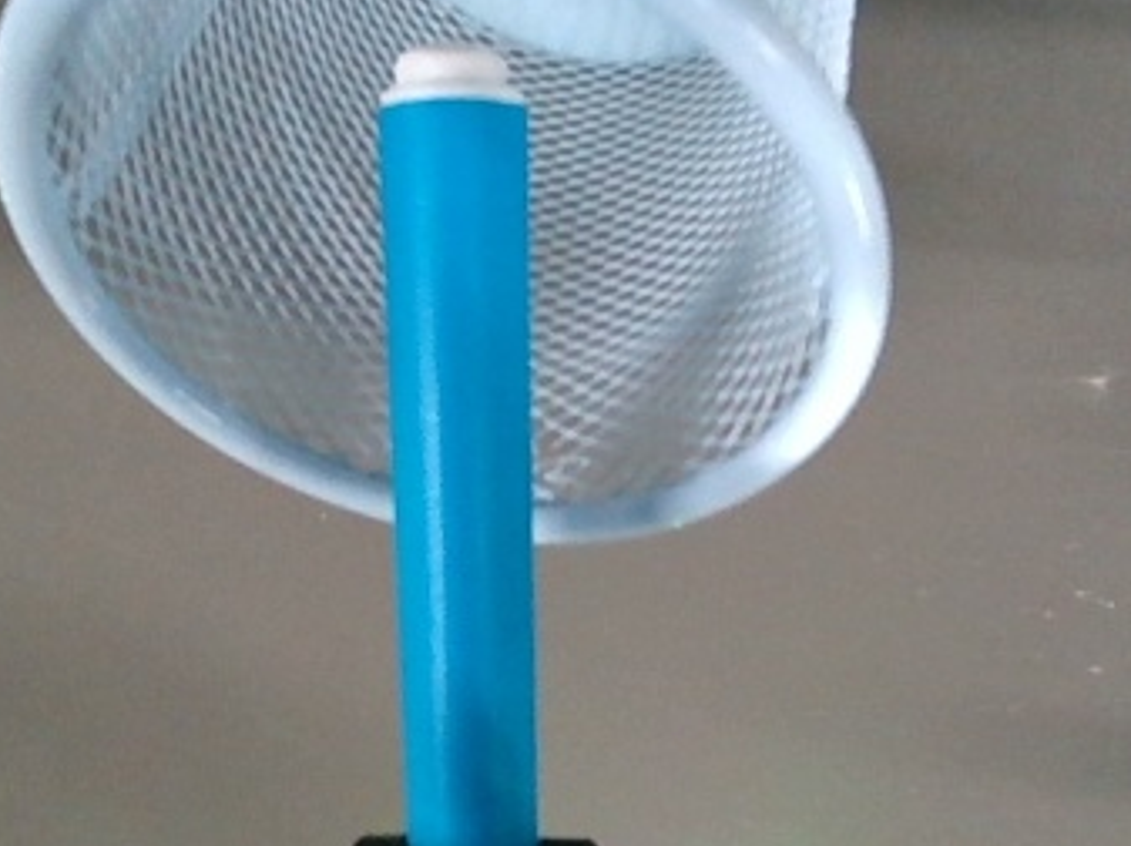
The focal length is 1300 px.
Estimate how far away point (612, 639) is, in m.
0.37
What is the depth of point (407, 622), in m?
0.14
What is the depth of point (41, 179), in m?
0.13
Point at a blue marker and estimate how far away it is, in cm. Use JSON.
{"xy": [451, 115], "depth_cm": 12.4}
